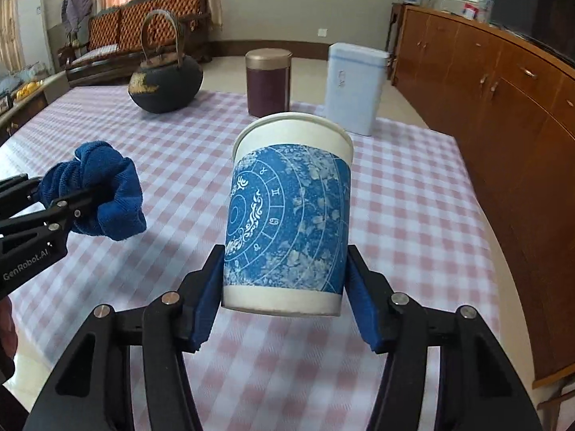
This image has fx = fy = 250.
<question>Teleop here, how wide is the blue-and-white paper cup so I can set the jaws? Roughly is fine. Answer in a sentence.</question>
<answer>The physical width of the blue-and-white paper cup comes out to 5 cm.</answer>
